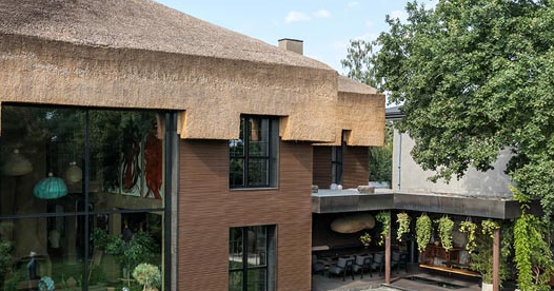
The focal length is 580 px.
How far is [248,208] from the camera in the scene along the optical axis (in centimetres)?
1290

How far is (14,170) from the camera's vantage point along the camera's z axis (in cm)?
994

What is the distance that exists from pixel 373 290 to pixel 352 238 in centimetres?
346

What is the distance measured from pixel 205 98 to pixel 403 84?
632 centimetres

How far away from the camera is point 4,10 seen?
33.4 ft

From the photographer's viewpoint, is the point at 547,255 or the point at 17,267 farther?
the point at 547,255

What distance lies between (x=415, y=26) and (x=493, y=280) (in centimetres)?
668

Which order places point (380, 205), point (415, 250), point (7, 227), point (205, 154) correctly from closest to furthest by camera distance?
1. point (7, 227)
2. point (205, 154)
3. point (380, 205)
4. point (415, 250)

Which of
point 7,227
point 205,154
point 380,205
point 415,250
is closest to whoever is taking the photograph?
point 7,227

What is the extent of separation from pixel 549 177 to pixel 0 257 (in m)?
11.2

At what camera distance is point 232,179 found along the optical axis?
42.3 ft

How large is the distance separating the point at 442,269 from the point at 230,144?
743cm

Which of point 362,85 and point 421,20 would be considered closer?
point 421,20

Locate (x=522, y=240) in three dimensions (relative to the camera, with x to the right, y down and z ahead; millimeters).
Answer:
(5515, 2158, 13524)

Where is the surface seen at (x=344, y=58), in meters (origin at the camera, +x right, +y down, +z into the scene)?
(5.64, -7.29, 49.63)

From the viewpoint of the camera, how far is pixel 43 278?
10329 millimetres

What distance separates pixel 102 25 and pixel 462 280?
1200 centimetres

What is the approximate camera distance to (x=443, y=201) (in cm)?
1437

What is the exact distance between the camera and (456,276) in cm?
1707

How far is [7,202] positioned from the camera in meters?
9.87

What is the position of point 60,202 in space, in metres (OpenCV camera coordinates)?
(-4.06, 1.08, 10.53)

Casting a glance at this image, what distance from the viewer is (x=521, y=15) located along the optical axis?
14.0 m

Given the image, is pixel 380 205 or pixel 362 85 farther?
pixel 362 85
